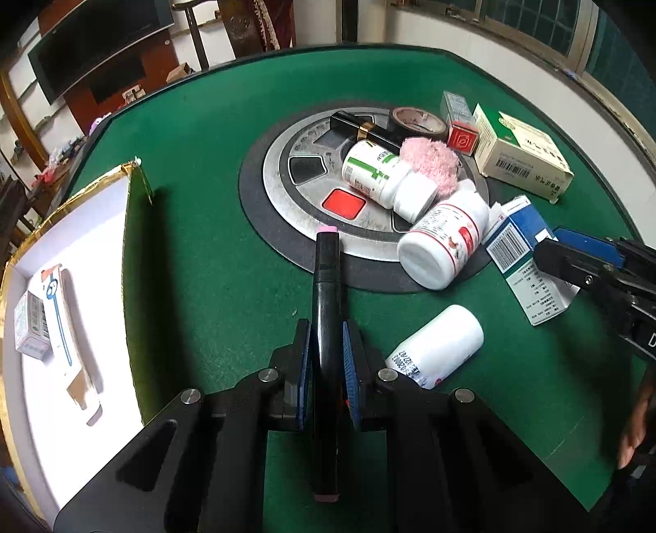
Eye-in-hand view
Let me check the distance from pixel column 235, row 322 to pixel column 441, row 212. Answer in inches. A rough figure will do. 5 inches or so.
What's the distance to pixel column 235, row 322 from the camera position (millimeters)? Somewhere near 131 millimeters.
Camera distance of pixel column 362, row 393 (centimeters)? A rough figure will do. Roughly 7 centimeters from the viewpoint.
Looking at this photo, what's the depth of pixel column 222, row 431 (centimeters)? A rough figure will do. I'd say 5 centimeters.
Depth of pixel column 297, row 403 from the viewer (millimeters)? It's about 67 millimeters away.
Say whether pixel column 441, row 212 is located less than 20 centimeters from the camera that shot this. yes
